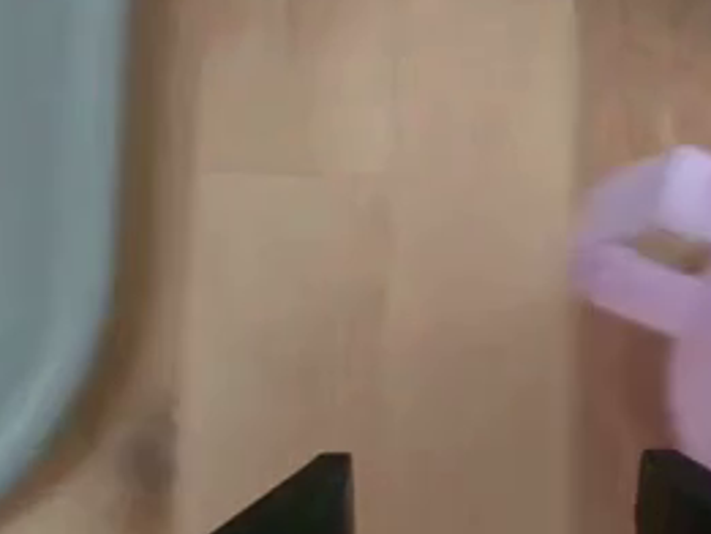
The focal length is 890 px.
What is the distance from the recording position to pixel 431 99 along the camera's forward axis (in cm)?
20.8

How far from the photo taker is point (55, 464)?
0.611 ft

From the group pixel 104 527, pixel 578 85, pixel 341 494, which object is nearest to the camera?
pixel 341 494

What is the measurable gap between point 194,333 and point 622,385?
97 millimetres

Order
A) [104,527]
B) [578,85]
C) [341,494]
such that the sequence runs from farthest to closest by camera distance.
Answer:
1. [578,85]
2. [104,527]
3. [341,494]

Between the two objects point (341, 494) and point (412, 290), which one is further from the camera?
point (412, 290)

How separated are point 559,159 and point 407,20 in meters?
0.048

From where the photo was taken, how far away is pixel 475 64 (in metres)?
0.210

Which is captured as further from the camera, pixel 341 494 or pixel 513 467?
pixel 513 467

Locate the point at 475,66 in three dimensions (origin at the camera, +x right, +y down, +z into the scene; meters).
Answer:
(0.028, -0.047, 0.210)

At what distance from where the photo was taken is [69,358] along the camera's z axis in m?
0.171

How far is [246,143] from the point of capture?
0.202m

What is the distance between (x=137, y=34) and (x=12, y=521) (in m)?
0.109

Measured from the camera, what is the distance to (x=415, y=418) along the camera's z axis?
193 millimetres

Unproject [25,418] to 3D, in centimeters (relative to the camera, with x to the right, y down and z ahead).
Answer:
(-6.1, 2.9, 16.8)

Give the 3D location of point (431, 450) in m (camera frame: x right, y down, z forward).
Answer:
(0.017, 0.041, 0.192)

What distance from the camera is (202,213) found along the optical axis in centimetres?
19.9

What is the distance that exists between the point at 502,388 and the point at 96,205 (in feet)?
0.307

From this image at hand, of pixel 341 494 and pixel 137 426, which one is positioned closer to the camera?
pixel 341 494

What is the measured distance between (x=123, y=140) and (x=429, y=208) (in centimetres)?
6.9

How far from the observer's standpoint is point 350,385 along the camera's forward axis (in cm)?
19.4

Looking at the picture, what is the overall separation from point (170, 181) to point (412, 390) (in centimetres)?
7.0

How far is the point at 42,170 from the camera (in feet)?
0.640
